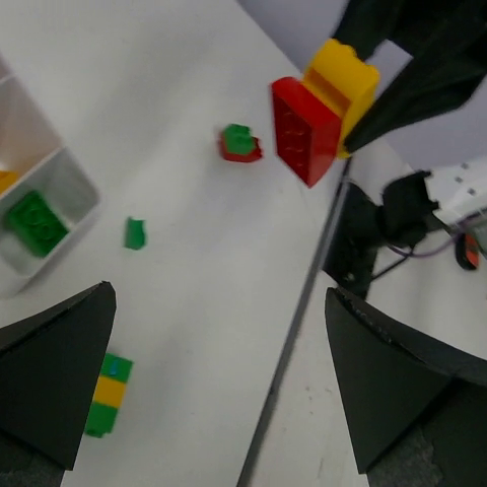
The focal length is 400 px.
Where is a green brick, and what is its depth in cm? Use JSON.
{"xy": [38, 227], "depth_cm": 32.2}
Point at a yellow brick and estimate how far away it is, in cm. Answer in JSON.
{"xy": [110, 391], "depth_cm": 31.5}
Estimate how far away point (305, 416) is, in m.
0.46
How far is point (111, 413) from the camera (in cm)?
31.0
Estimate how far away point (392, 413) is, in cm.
8.9
